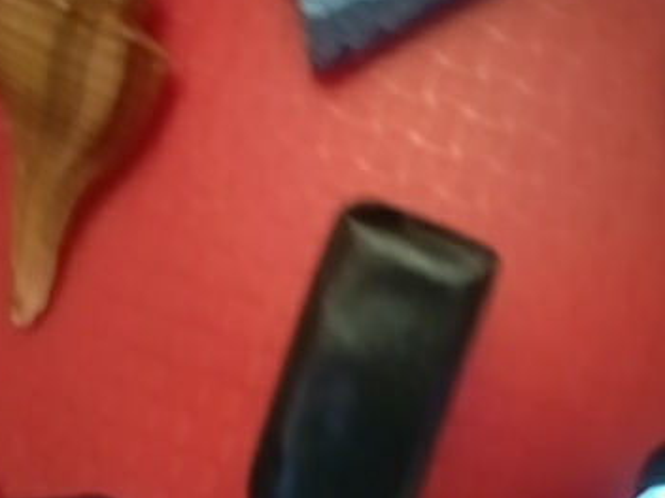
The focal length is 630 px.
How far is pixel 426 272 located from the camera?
0.261 feet

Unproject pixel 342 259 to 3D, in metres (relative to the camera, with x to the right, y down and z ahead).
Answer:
(0.001, 0.001, 0.082)

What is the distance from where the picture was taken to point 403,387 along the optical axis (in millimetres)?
80

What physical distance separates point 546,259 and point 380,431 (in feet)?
0.168

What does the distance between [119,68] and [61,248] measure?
3.9 cm

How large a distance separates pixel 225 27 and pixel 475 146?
0.176 ft

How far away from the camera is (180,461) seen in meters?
0.118

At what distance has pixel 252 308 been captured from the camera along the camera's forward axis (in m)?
0.119

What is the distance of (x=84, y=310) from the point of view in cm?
12.5

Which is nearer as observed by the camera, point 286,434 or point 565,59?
point 286,434

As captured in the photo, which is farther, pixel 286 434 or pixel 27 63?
pixel 27 63

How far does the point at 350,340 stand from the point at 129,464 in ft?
0.211

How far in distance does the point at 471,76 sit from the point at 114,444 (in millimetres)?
98

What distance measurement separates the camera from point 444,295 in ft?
0.259

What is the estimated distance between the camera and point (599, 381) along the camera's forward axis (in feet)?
0.355

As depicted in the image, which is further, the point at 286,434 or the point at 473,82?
the point at 473,82

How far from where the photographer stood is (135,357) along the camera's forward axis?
0.122 meters

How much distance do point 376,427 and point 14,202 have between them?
0.082m

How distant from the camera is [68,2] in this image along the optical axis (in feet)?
0.346

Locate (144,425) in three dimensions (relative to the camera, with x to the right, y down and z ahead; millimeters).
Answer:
(-36, 34, 120)

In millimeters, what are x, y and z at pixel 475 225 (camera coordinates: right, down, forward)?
(26, -5, 115)
